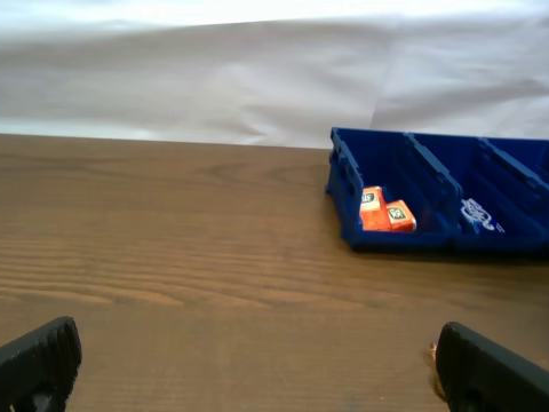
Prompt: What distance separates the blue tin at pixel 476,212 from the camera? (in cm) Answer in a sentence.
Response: The distance between the lens and the blue tin at pixel 476,212 is 44.7 cm.

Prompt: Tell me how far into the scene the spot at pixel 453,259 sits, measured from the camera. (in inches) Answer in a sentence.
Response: The spot at pixel 453,259 has a depth from the camera of 16.1 in.

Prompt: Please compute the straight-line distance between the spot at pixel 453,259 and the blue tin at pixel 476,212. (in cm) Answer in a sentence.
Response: The actual distance between the spot at pixel 453,259 and the blue tin at pixel 476,212 is close to 7.7 cm.

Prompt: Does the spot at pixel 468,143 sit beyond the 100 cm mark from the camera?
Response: no

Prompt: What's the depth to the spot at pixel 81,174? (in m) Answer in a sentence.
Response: The depth of the spot at pixel 81,174 is 0.487 m.

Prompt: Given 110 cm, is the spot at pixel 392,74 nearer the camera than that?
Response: yes

